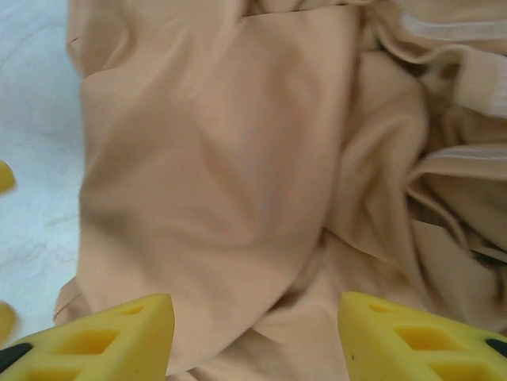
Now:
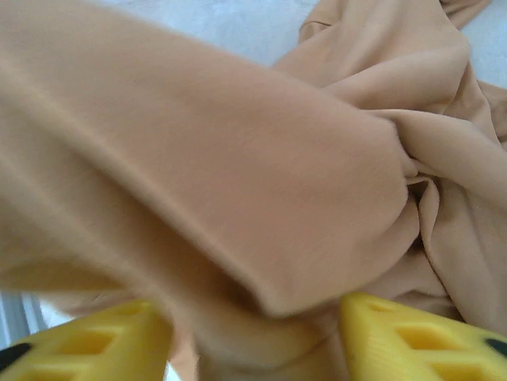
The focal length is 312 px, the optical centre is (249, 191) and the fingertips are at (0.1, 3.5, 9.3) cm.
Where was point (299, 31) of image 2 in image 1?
[69, 59]
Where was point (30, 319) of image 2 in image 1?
out of view
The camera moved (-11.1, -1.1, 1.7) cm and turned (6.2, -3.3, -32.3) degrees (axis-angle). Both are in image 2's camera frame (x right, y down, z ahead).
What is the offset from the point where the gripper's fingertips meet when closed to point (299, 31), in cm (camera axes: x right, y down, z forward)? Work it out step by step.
Match in image 1: (69, 59)
Lens distortion: small
Corrected for the turn = (69, 59) rotated by (-6.2, 3.3, 32.3) degrees = (181, 34)
Parallax in x = 181 − 299 = -118 px
Pixels from centre = 181 − 249 = -68 px
Depth = (focal length × move right − pixels from centre × move ahead) / parallax = (312 × (-11.1) − (-68) × 1.7) / (-118) = (-3463.2 − (-115.6)) / (-118) = -3347.6 / (-118) = 28.4 cm
Right of the camera = (x − centre x) × depth / focal length = (299 − 249) × 28.4 / 312 = 4.6 cm
Down from the camera = (y − centre y) × depth / focal length = (31 − 191) × 28.4 / 312 = -14.6 cm
Offset = (right, down, depth) − fingertips = (4.6, -14.6, 28.4) − (0.1, 3.5, 9.3) = (4.5, -18.1, 19.1) cm
If I closed now, would that point be between the fingertips? no
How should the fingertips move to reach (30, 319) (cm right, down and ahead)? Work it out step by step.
Match in image 1: out of view, so can't triangulate
Depth by eye ≈ 24.9 cm
Right of the camera ≈ -17.7 cm
Down from the camera ≈ 10.3 cm
Offset = (right, down, depth) − fingertips = (-17.7, 10.3, 24.9) − (0.1, 3.5, 9.3) = (-17.8, 6.8, 15.6) cm
If I closed now, would that point be between the fingertips? no
